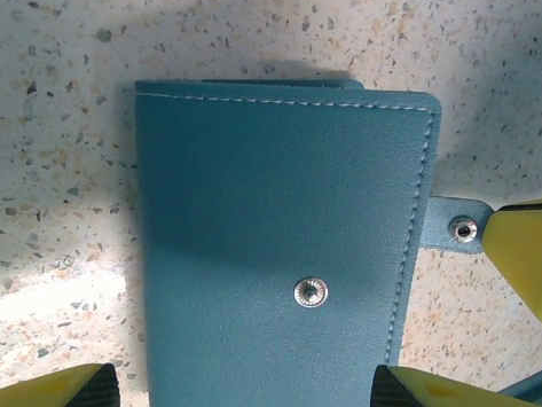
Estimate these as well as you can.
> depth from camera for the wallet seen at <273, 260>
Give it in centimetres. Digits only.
12.0
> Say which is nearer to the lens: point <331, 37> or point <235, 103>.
point <235, 103>
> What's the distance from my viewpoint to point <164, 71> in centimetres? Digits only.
12.4
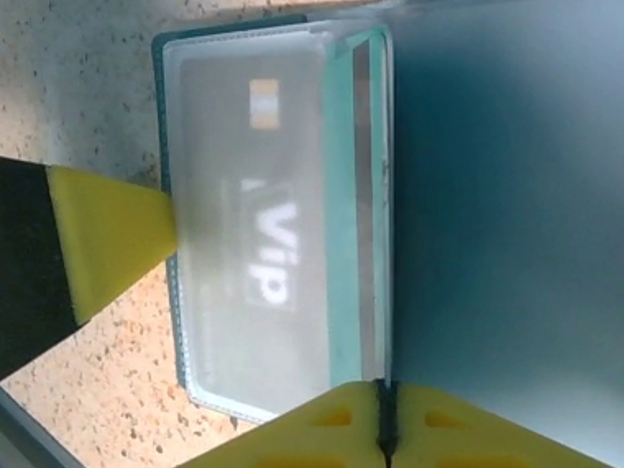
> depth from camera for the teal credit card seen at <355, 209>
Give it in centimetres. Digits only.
13.2
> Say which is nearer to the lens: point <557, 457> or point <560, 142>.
point <557, 457>
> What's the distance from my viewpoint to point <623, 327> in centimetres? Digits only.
10.2
